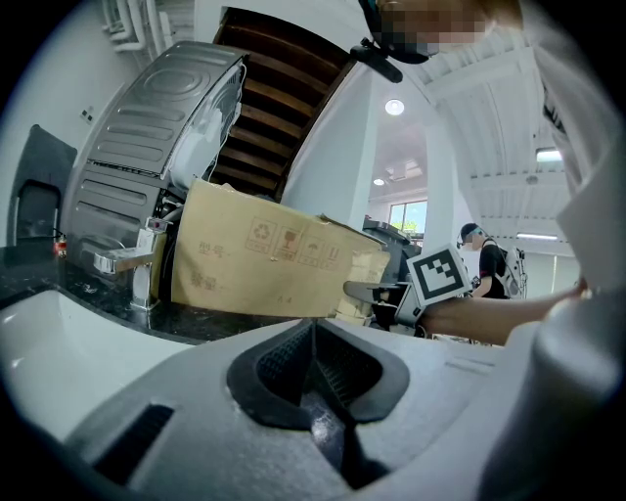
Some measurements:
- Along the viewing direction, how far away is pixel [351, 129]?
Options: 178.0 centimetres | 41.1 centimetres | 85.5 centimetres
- 85.5 centimetres
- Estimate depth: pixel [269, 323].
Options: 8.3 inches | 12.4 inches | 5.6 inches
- 12.4 inches
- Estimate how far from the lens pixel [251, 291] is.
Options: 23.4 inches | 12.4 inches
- 12.4 inches
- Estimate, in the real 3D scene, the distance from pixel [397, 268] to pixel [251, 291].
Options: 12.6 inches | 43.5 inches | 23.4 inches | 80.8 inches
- 43.5 inches
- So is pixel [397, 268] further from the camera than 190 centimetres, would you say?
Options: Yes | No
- No
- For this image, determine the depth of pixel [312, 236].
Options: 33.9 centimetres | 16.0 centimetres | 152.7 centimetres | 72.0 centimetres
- 33.9 centimetres
